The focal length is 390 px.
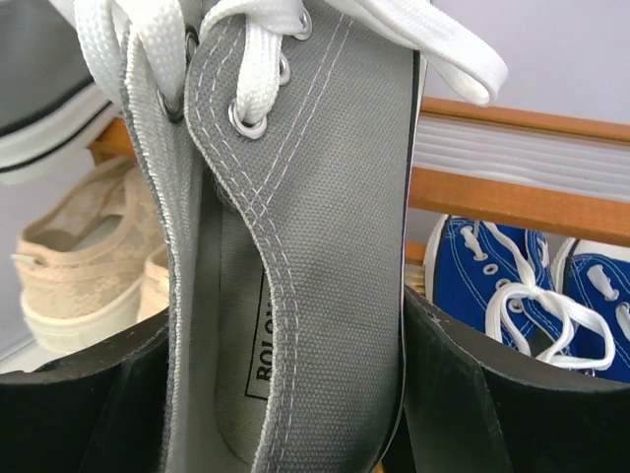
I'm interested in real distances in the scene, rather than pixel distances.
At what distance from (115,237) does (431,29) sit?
0.665 feet

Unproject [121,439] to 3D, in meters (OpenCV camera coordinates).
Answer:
(-0.035, 0.036, 0.069)

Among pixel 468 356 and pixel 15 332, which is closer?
pixel 468 356

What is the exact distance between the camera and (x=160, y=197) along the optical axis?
0.255 ft

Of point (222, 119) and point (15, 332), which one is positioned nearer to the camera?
point (222, 119)

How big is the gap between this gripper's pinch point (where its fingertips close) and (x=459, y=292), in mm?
140

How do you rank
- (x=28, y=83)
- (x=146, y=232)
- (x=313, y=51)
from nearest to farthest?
1. (x=313, y=51)
2. (x=28, y=83)
3. (x=146, y=232)

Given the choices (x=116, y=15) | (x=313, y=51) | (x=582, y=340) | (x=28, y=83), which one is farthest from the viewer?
(x=582, y=340)

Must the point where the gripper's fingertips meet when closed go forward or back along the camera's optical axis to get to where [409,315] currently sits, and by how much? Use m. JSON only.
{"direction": "back", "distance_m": 0.033}

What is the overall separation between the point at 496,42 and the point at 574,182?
0.534 ft

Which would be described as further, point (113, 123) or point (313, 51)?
point (113, 123)

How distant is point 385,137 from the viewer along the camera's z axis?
0.106 metres

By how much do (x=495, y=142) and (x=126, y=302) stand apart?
241mm

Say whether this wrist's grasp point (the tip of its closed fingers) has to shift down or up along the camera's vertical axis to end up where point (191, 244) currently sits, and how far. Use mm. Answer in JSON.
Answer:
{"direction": "up", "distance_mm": 19}

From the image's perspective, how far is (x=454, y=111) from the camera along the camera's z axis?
23.7cm

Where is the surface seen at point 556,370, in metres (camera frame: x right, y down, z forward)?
(0.046, 0.025, 0.072)

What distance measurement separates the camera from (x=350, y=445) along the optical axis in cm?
8.9

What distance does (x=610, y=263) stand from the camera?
253 millimetres

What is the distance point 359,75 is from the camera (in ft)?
0.343

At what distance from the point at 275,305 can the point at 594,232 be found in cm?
15.9

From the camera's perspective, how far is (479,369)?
0.071 metres

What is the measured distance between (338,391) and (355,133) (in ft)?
0.210

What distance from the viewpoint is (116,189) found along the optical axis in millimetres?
271

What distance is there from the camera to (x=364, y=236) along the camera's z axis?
0.319ft

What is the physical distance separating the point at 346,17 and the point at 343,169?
1.73 inches

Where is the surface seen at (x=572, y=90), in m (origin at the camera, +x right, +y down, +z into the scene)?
(0.189, -0.110, 0.280)

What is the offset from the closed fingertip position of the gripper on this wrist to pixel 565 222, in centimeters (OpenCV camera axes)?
(11.6, -2.8, 2.2)
